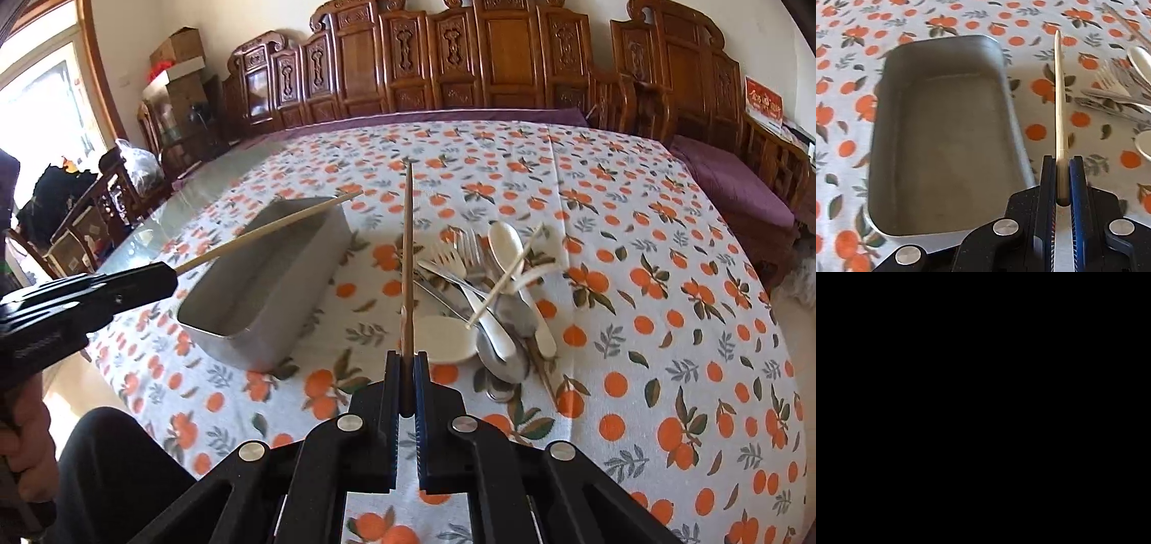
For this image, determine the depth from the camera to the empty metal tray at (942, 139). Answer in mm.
313 mm
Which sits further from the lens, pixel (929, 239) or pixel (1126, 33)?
pixel (1126, 33)
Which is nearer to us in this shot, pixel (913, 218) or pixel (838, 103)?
pixel (913, 218)
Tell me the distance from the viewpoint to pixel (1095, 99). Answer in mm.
330 mm
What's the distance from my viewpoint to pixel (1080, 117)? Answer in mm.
316 mm
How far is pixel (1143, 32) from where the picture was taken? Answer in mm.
405 mm
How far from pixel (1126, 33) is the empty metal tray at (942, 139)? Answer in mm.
304 mm
